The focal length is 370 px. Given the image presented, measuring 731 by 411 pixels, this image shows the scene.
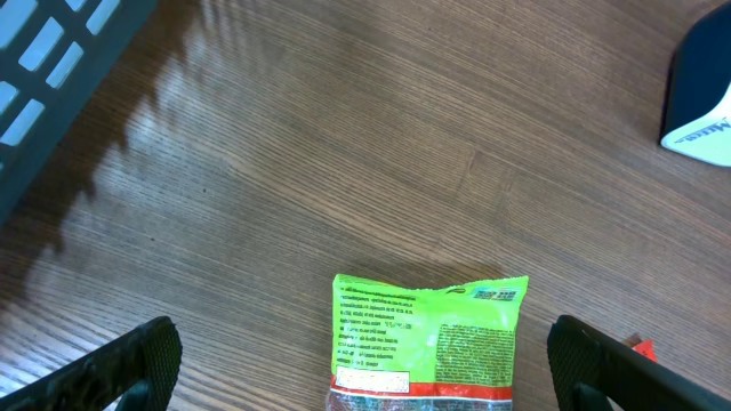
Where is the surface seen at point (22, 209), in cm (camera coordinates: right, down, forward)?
(-21.4, 0.2, 22.7)

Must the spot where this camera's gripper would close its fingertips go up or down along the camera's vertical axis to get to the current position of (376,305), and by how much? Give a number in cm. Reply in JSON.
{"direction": "down", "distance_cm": 3.0}

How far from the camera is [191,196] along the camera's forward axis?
247mm

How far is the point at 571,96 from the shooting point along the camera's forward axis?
1.033 ft

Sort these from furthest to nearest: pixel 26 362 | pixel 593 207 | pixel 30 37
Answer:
pixel 593 207, pixel 26 362, pixel 30 37

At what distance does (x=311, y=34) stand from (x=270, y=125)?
0.077 m

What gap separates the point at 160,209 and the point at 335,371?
0.155 m

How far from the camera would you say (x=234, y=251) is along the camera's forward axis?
248 millimetres

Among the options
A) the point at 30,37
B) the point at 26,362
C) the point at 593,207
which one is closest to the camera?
the point at 30,37

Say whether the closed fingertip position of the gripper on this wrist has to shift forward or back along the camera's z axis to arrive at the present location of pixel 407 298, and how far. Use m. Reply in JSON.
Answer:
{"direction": "forward", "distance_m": 0.148}

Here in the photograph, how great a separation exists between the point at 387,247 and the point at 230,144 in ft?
0.432

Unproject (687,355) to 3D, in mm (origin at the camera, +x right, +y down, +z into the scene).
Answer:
(265, 124, 304)

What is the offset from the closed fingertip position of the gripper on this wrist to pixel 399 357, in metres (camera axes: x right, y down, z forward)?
(0.021, 0.063, 0.142)

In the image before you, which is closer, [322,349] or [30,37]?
[30,37]

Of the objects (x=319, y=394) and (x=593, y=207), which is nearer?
(x=319, y=394)

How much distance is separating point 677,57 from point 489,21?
0.174 m

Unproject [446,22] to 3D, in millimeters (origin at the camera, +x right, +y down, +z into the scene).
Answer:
(64, -151, 301)

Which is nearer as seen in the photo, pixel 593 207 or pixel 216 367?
pixel 216 367

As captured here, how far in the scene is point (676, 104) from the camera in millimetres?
308

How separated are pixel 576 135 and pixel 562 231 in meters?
0.083

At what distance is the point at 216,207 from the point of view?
24.9cm

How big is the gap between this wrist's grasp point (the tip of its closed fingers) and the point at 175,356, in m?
0.049

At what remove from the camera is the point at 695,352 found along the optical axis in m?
0.306

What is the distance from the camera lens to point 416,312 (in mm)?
243

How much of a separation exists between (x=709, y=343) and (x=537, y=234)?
18.1 centimetres

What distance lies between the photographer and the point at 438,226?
277 mm

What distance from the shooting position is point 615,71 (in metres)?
0.327
